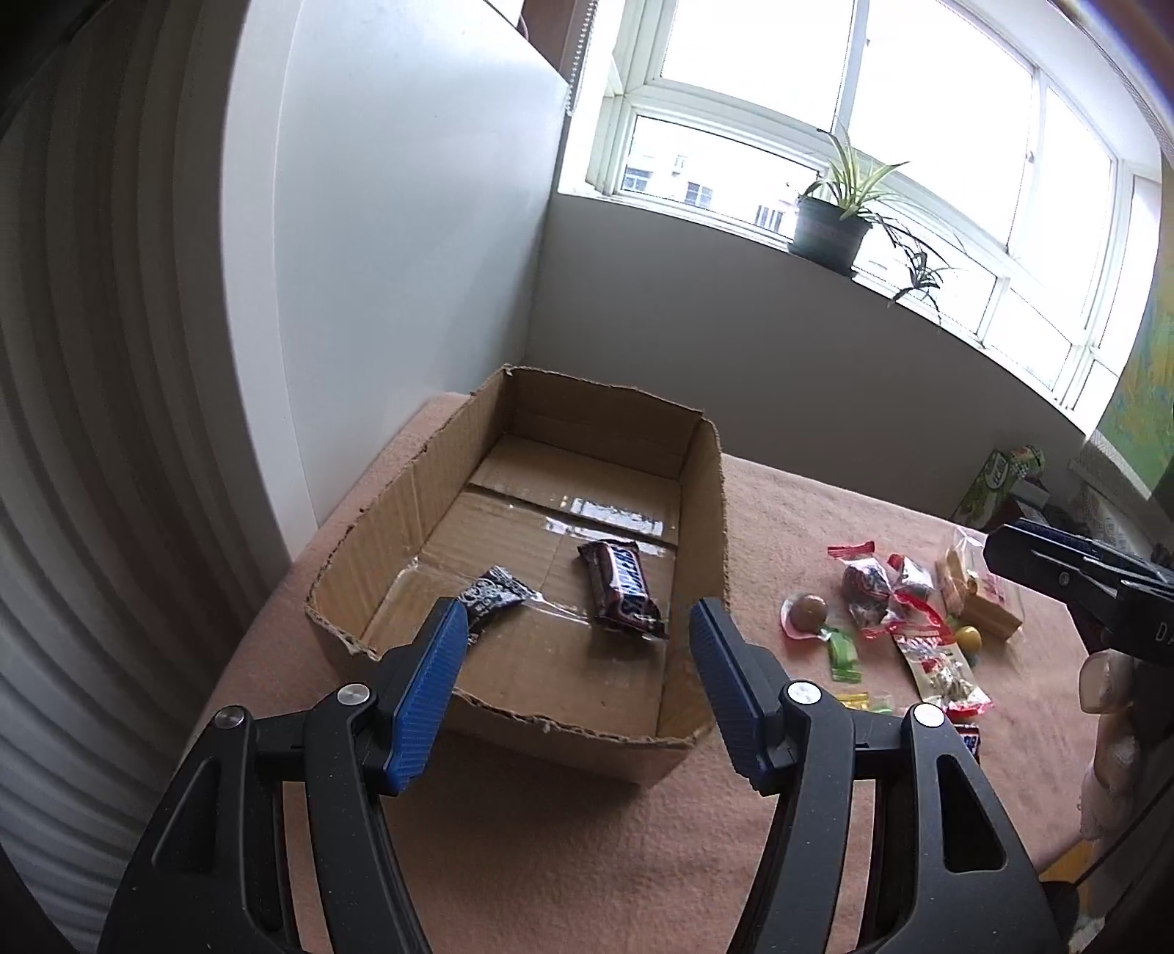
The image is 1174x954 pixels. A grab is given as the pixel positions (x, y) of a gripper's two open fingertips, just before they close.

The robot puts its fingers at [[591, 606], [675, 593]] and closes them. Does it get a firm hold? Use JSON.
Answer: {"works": false, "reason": "blocked"}

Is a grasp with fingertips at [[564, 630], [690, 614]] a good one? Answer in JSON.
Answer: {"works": false, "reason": "blocked"}

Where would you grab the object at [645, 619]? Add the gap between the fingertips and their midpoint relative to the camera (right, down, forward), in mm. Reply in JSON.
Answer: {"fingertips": [[573, 593], [657, 580]], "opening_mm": 51, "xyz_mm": [21, 55, 248]}

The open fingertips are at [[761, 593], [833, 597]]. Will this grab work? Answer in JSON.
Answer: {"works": false, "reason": "slips"}

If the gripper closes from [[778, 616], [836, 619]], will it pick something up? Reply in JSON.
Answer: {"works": true}

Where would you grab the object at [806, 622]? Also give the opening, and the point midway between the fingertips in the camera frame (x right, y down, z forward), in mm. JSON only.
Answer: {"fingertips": [[772, 617], [838, 613]], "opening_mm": 59, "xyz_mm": [150, 83, 261]}

